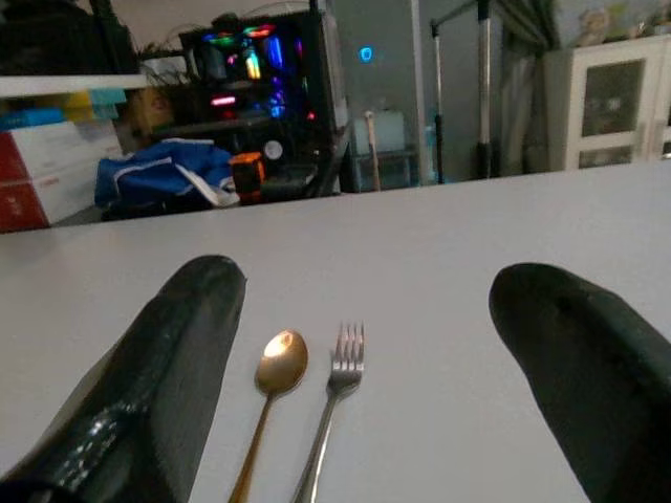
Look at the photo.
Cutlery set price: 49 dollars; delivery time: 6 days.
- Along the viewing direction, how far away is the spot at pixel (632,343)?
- 6.5 cm from the camera.
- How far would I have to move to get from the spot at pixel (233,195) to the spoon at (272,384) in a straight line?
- About 65.0 cm apart.
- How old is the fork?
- The photo can't show how old the fork is.
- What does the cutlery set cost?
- 49 dollars.
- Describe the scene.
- Two pieces of cutlery lie side by side on a pale tabletop, between the two dark fingers of a gripper. Behind the table is a cluttered room with a computer lit in several colours, boxes, blue fabric and a white cabinet.
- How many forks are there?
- Just one.
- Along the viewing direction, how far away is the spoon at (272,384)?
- About 32.5 cm from the camera.
